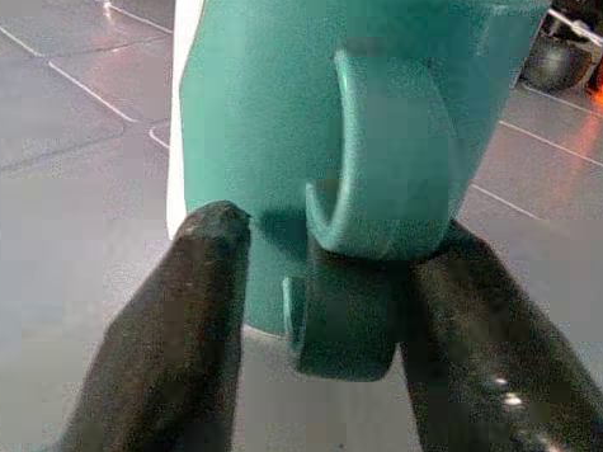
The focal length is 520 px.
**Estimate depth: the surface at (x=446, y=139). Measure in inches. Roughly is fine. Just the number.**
3

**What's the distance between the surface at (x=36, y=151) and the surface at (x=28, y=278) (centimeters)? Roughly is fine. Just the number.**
8

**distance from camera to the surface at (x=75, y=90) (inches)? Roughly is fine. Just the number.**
10

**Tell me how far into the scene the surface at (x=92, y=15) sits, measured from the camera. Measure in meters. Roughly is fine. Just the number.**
0.37

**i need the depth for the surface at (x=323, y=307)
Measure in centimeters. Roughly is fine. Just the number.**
8

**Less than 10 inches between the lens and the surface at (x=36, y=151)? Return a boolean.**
true

